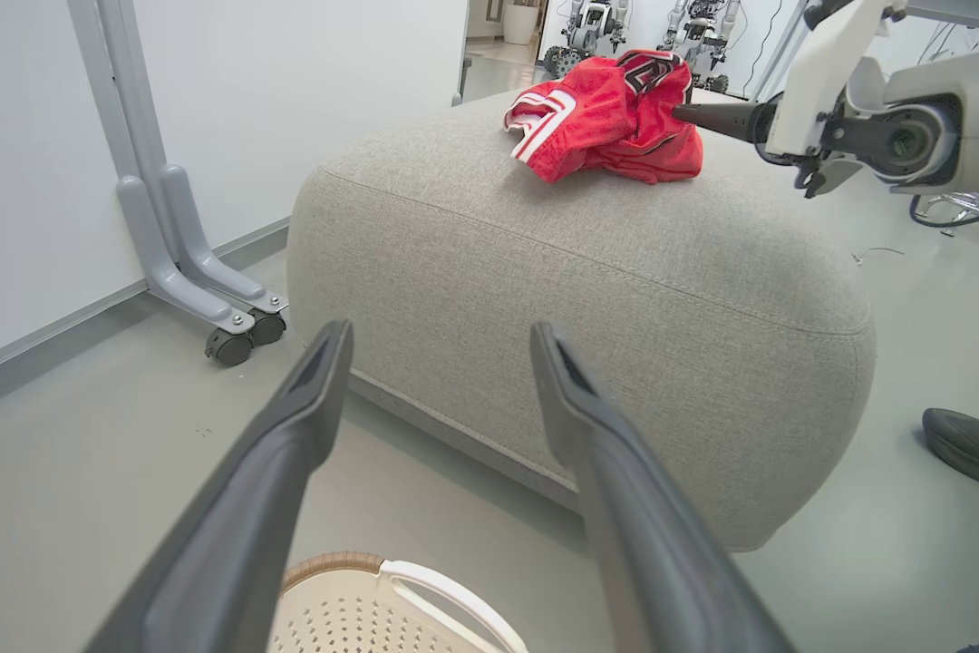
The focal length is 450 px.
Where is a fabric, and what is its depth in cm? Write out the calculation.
Pixel: (595, 121)
Endpoints: (591, 57), (608, 169)
Apparent span = sqrt((608 - 591)^2 + (169 - 57)^2) = 113 px
True span ≈ 9.6 cm
Depth = focal length * true span / apparent span = 450 * 9.6 / 113 = 38.2 cm
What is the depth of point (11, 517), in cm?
45.3
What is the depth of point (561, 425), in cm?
8.9
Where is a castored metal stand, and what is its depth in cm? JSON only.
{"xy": [156, 196], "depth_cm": 65.4}
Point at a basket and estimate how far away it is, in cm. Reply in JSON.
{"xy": [353, 610], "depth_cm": 33.7}
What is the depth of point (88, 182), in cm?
57.1
